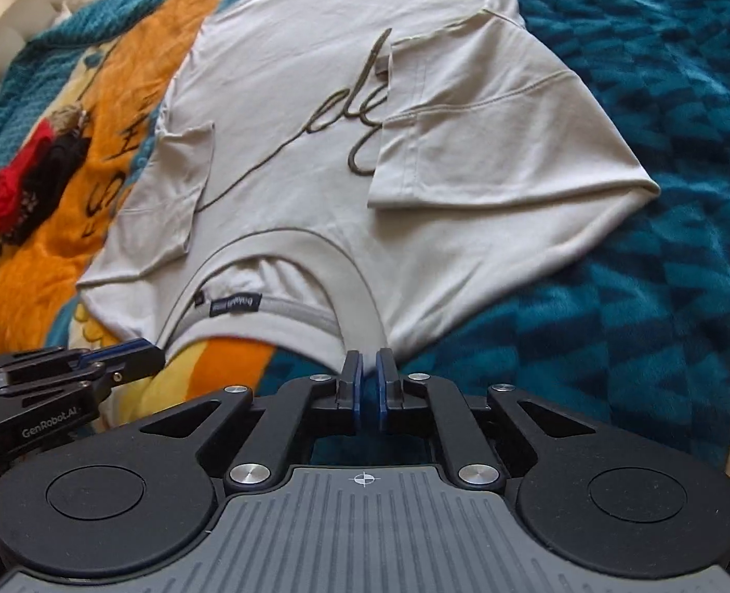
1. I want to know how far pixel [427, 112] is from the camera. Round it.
22 cm
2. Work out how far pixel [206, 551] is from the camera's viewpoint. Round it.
4 cm
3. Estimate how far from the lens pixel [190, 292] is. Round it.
24 cm
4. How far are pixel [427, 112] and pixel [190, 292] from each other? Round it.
19 cm
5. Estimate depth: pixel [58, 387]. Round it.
15 cm
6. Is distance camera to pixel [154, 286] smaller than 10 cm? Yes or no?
no
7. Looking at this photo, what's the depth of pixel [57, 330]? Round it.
29 cm
